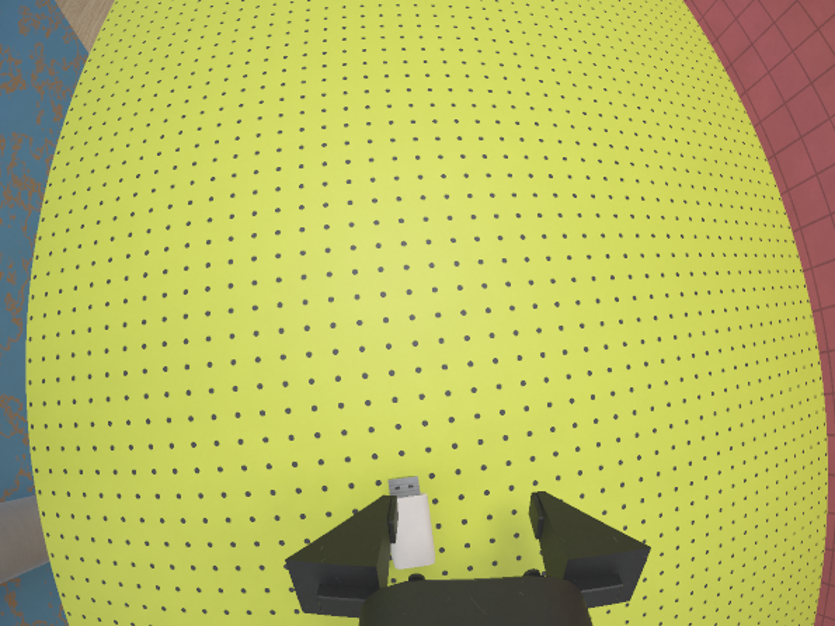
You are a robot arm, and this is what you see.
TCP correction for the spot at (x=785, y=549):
right: 0.255 m and down: 0.106 m
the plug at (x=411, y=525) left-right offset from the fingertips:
left: 0.023 m
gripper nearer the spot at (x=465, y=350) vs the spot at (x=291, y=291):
the spot at (x=465, y=350)
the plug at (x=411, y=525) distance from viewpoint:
0.184 m
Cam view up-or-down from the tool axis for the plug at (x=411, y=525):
down
